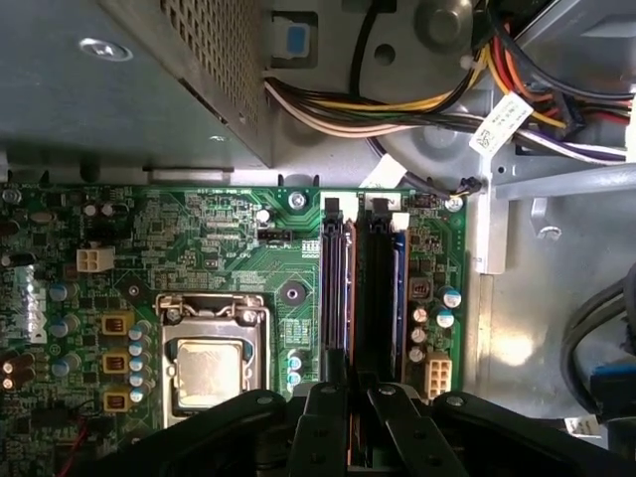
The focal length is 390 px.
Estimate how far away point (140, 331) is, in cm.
17.9
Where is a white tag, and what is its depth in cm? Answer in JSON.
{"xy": [509, 114], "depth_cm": 15.1}
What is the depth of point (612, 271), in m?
0.20
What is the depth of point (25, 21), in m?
0.04
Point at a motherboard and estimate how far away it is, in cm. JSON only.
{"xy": [157, 302], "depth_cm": 18.1}
